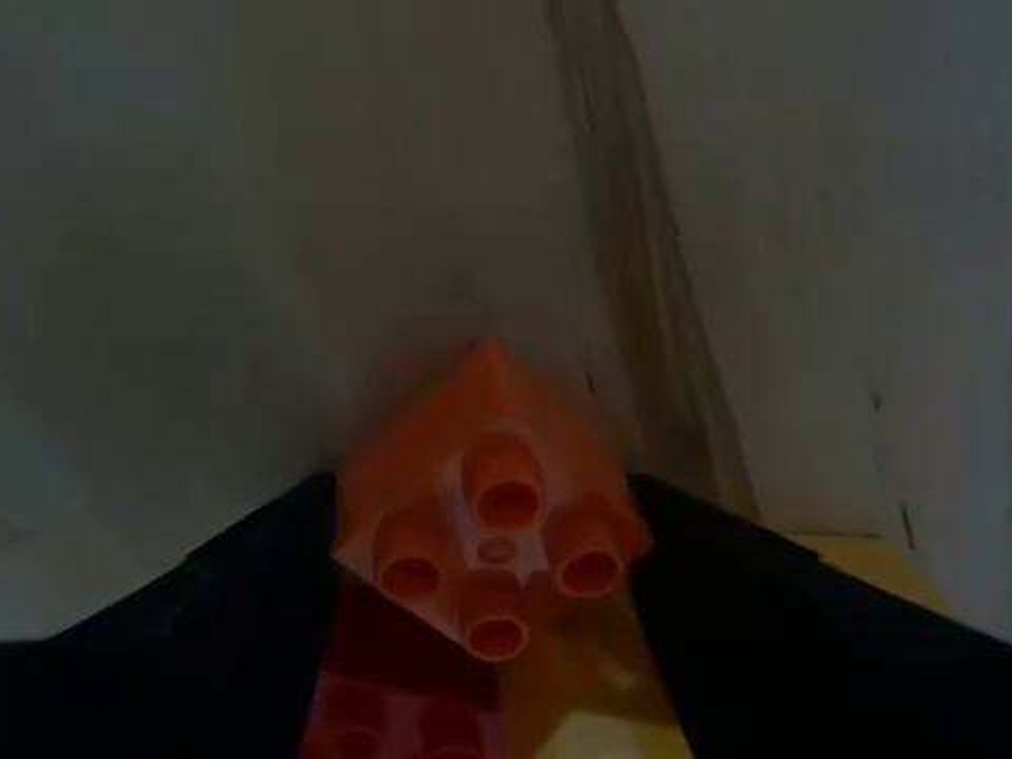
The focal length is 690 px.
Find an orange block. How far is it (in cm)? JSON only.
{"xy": [490, 528], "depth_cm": 8.0}
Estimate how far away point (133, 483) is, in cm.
9.8
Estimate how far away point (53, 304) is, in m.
0.084
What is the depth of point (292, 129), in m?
0.076
